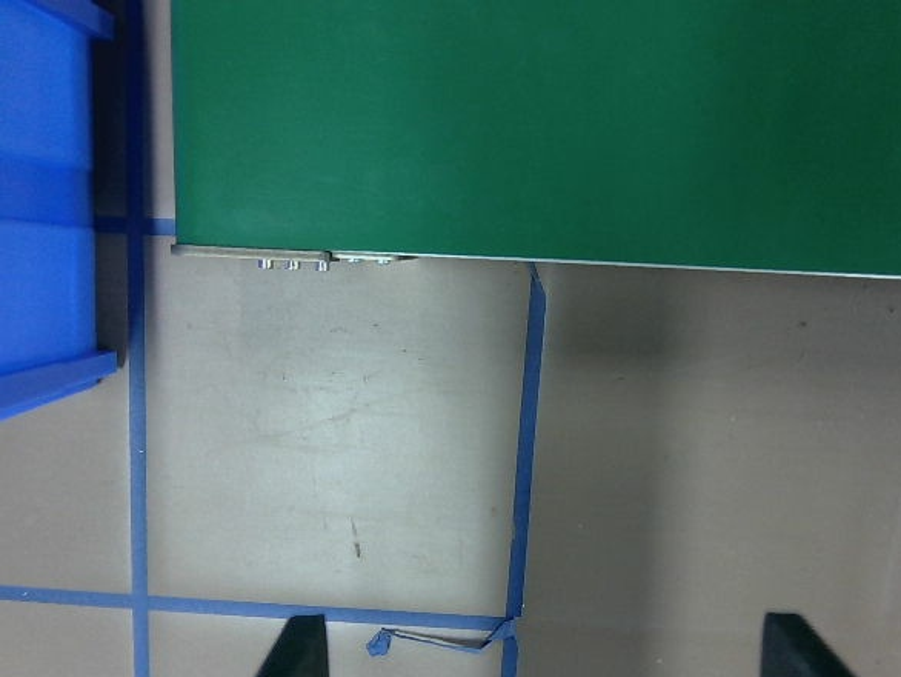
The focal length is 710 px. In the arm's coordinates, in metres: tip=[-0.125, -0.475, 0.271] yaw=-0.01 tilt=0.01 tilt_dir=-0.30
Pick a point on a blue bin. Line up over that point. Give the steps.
Blue bin: at (49, 357)
Where the gripper would land: (516, 413)
Offset right in the image ≈ -0.249 m
Offset up in the image ≈ 0.046 m
Image right, in the arm's axes = (cos(yaw), sin(yaw)) = (cos(-0.01), sin(-0.01)) = (1.000, -0.010)
Image up, in the arm's axes = (-sin(yaw), cos(yaw)) = (0.010, 1.000)
Move = offset right × image right + offset up × image up = -0.249 × (1.000, -0.010) + 0.046 × (0.010, 1.000) = (-0.249, 0.048) m
Goal = tip + move = (-0.125, -0.475) + (-0.249, 0.048) = (-0.374, -0.427) m
Distance to move = √((-0.249)² + 0.048²) = 0.254 m
Lined up to begin with (within 0.02 m)? 0.254 ≥ 0.02, so no
